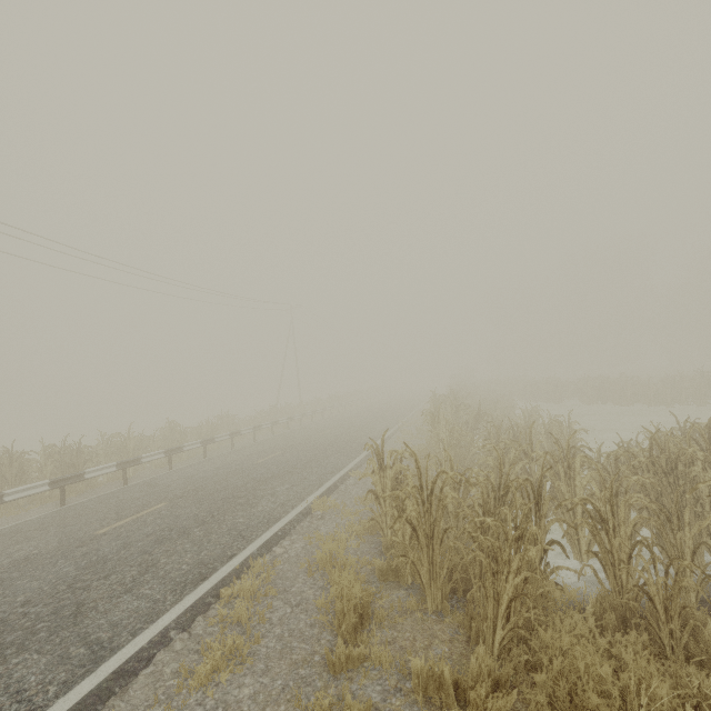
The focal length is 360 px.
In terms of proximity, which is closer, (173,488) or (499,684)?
(499,684)

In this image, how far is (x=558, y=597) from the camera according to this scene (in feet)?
12.3

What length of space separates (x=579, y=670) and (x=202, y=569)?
197 inches

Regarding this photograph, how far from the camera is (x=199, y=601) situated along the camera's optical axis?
4.76 m

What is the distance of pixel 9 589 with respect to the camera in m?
5.28

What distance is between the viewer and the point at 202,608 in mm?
4695

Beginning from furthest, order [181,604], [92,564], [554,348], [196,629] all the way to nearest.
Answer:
[554,348] → [92,564] → [181,604] → [196,629]

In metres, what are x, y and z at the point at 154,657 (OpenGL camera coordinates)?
(-2.21, -3.33, -3.92)

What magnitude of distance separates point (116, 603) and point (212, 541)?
5.98ft

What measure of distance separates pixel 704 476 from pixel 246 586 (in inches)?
266

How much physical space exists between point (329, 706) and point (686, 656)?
3.43 m

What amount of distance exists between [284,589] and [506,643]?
2.94m

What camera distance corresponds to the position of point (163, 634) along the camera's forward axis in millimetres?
4176

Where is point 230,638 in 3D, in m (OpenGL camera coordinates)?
(-1.40, -3.17, -3.98)

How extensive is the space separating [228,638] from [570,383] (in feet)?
92.1

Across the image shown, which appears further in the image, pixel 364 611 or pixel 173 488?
pixel 173 488

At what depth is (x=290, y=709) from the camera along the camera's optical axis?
10.4 ft

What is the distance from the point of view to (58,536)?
24.1ft

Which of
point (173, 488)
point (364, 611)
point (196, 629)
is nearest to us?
point (364, 611)

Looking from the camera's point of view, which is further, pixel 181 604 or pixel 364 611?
pixel 181 604

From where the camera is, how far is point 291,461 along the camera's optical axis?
492 inches
